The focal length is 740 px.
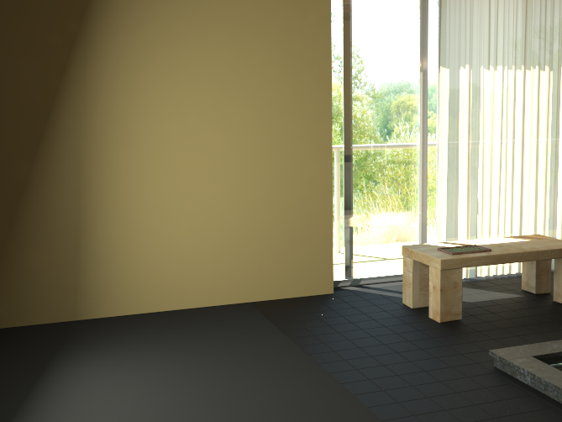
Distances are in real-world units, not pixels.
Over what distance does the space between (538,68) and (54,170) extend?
3637 millimetres

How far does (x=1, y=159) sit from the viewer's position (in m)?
4.59

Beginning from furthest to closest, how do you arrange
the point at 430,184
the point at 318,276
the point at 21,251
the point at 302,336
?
the point at 430,184 > the point at 318,276 > the point at 21,251 > the point at 302,336

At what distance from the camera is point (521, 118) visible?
5.68 meters

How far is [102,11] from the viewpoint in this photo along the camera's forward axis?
466cm

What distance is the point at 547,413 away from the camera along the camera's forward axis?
10.6 ft

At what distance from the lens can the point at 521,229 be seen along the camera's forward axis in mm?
5784

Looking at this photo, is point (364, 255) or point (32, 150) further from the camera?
point (364, 255)

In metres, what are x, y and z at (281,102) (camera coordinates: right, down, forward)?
(0.01, -0.74, 5.09)

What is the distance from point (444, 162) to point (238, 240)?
1651mm

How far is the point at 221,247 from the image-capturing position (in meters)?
5.09

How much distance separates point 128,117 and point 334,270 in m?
1.89

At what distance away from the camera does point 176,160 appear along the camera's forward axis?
16.1 ft

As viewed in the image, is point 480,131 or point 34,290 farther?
point 480,131

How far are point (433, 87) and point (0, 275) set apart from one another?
10.9 feet

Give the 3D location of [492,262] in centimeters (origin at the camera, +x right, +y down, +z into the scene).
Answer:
(134, 33, 466)

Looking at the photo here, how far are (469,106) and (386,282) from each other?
147 cm

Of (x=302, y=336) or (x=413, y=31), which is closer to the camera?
(x=302, y=336)

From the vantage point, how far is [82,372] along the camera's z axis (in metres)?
3.89

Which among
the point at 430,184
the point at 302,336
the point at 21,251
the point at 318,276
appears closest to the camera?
the point at 302,336

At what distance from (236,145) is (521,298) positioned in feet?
7.34

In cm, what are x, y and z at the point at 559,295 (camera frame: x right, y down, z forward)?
(189, 57, 498)

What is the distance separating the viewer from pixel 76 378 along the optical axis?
12.5ft
